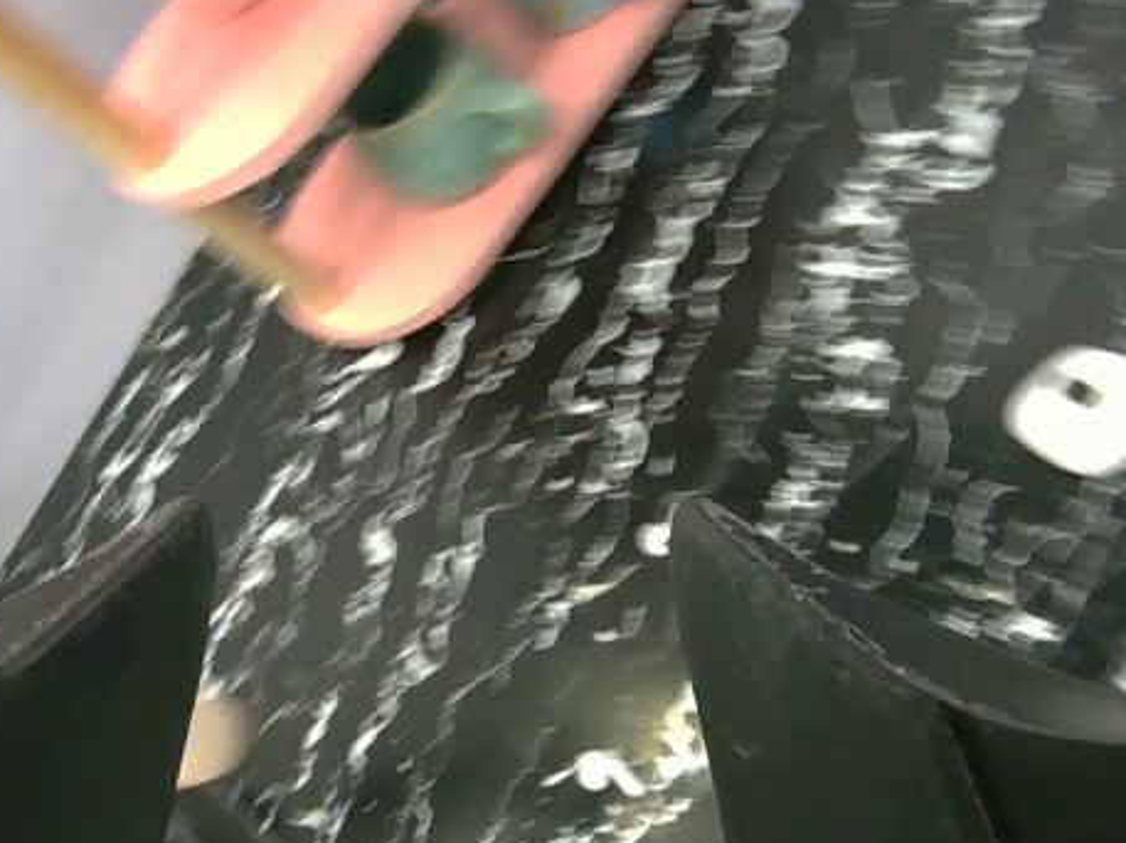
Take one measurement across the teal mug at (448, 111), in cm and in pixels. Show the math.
Physical size ~ 9.9 cm
Edges: (390, 189), (490, 58)
Size in pixels = sqrt((490 - 390)**2 + (189 - 58)**2) = 165 px
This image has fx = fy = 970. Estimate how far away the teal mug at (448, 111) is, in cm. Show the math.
Depth = focal length * physical size / size in pixels = 970 * 9.9 / 165 = 58.2 cm
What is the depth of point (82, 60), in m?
0.72
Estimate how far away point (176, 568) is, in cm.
13.0
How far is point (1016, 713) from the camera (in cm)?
6.7
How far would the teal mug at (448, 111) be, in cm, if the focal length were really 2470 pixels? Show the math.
Depth = focal length * physical size / size in pixels = 2470 * 9.9 / 165 = 148.2 cm
